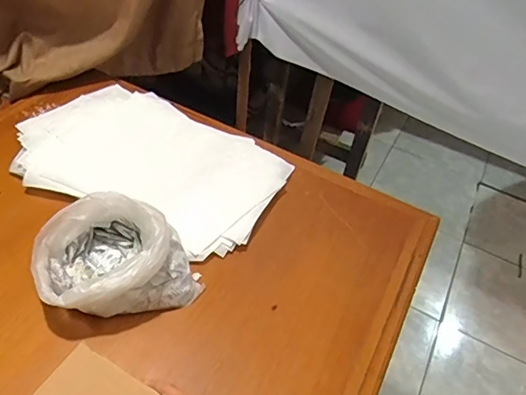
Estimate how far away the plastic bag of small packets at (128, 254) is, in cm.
61.7
